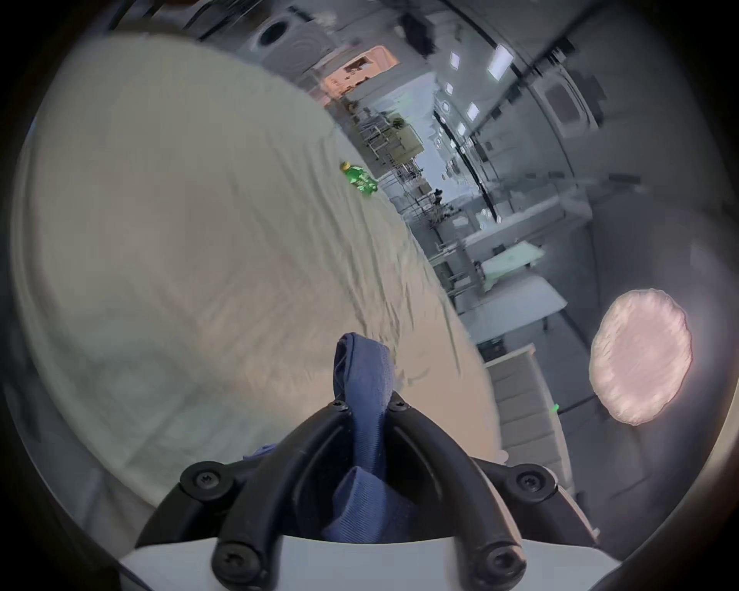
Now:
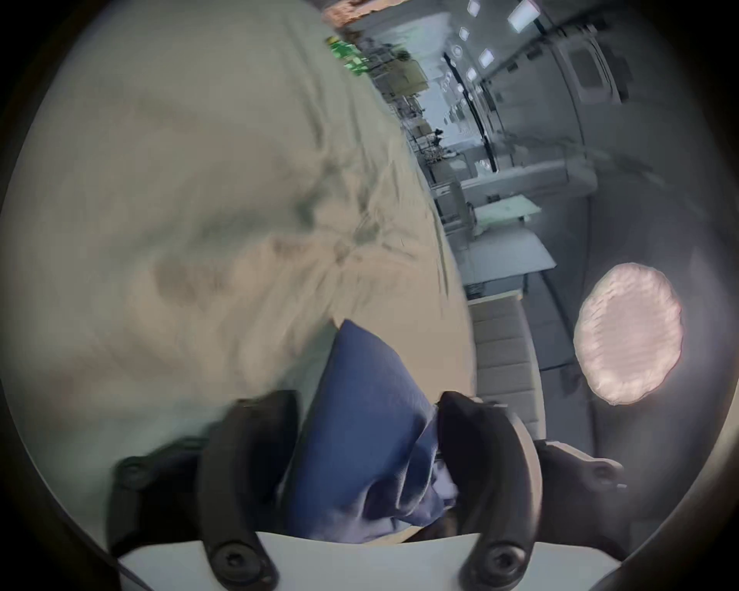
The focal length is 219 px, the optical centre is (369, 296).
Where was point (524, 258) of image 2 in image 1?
[535, 304]
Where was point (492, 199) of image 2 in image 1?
[498, 251]
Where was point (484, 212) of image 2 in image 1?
[491, 266]
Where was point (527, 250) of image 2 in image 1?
[537, 295]
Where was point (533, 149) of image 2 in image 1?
[528, 192]
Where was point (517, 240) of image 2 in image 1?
[526, 287]
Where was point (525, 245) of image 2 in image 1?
[534, 290]
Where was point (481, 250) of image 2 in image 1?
[494, 304]
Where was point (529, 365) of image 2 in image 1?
[546, 412]
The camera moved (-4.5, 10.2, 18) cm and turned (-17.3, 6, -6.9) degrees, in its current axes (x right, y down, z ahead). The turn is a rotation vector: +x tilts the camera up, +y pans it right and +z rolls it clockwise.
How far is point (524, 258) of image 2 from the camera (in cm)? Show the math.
In image 1: (535, 304)
Lens distortion: too large to triangulate
Depth by eye ≈ 276.6 cm
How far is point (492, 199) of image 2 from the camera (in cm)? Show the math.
In image 1: (498, 251)
Lens distortion: too large to triangulate
Depth by eye ≈ 494.0 cm
